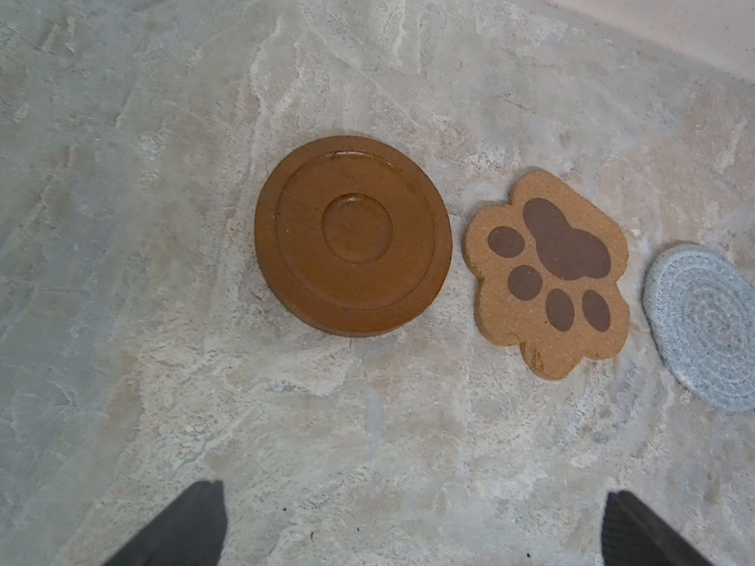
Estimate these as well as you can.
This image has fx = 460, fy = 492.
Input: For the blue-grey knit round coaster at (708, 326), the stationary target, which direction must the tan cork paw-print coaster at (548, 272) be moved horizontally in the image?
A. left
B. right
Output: B.
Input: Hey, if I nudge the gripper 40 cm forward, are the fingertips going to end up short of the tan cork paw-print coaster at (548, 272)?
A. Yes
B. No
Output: B.
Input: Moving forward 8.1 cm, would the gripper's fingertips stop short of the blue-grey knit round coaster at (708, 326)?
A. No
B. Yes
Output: B.
